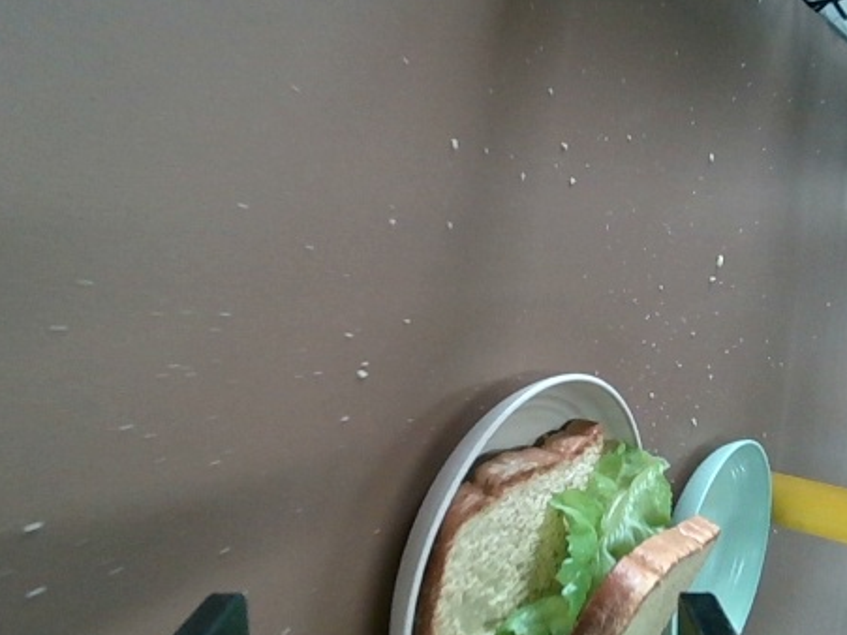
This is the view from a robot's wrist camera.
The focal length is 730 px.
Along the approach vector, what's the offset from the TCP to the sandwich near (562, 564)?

Looks like 160 mm.

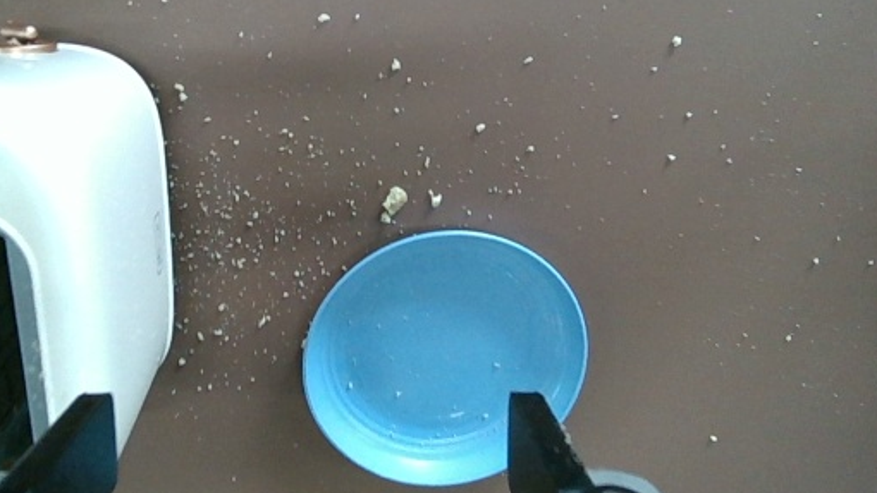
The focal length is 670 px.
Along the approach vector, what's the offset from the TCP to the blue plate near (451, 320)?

Looks like 301 mm.

